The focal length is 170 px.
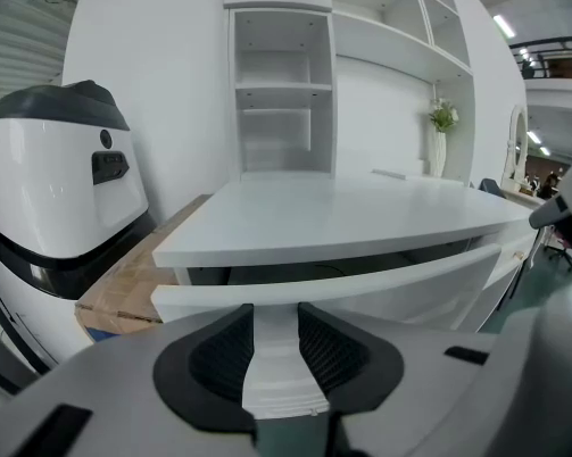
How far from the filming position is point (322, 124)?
474mm

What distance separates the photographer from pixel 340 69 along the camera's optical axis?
52.8 cm

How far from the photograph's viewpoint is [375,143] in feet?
2.20

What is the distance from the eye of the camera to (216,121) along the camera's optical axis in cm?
56.2

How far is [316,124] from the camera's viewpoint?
52.2 centimetres

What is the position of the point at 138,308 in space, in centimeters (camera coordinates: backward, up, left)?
(-13.9, -8.9, 15.8)

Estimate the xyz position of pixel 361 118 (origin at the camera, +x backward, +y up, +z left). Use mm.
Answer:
(-621, 460, -322)

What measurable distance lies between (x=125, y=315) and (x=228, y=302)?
142 mm

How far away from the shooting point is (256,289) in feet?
0.35

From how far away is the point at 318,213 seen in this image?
0.20 meters

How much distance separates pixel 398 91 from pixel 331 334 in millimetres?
980

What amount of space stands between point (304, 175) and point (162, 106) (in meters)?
0.64

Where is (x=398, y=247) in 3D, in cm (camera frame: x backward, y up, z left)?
(-14.0, -1.7, -10.1)

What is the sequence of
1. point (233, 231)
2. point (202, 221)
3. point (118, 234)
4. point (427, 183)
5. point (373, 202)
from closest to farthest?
point (233, 231) < point (202, 221) < point (373, 202) < point (118, 234) < point (427, 183)

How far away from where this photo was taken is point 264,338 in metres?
0.11

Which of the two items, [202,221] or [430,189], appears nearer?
[202,221]

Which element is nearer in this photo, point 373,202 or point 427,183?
point 373,202

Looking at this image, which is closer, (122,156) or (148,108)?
(122,156)

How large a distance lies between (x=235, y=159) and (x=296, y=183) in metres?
0.17

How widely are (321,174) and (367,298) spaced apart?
0.43m

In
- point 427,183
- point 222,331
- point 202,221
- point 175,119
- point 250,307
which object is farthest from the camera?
point 175,119

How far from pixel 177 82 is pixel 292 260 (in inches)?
31.67

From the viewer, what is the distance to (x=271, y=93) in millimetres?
398
